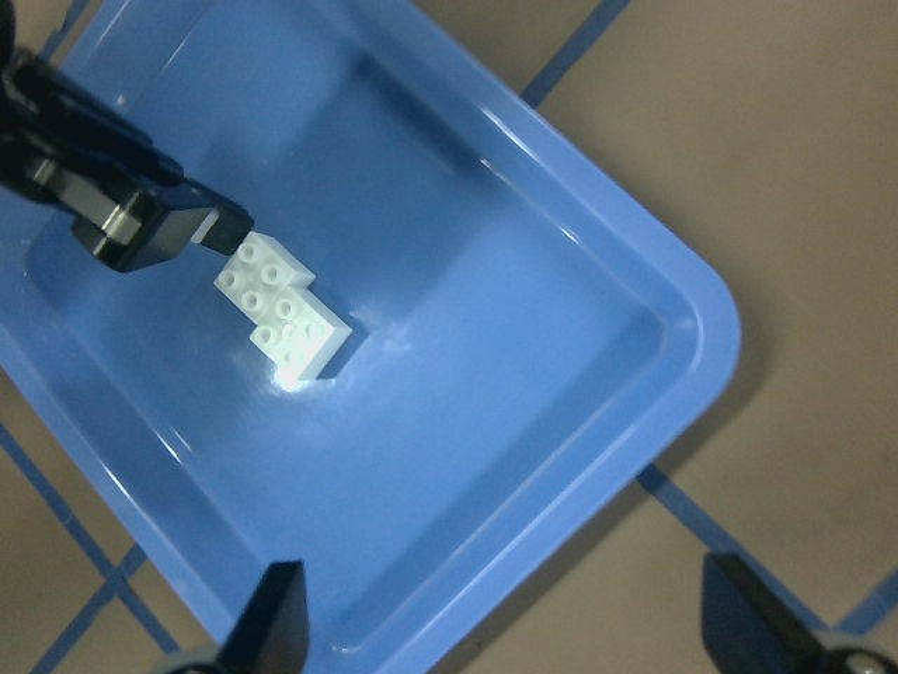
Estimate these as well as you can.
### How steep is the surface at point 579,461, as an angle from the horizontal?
about 72°

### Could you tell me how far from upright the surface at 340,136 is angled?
about 90°

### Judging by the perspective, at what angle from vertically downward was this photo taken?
about 17°

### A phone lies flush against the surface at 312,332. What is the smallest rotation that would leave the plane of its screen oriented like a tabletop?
about 8°

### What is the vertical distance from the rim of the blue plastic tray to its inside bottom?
about 3.1 cm

